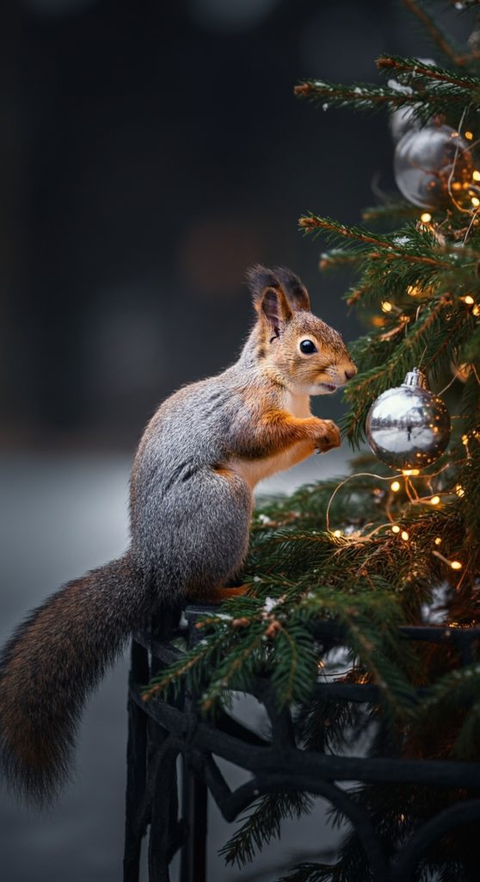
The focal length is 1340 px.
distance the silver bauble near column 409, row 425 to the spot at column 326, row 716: 25.4 cm
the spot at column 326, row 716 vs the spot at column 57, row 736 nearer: the spot at column 57, row 736
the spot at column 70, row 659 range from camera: 79.2 cm
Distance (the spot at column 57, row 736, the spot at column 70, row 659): 4.5 cm
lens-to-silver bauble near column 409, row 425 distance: 79.3 cm
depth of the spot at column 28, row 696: 77.5 cm
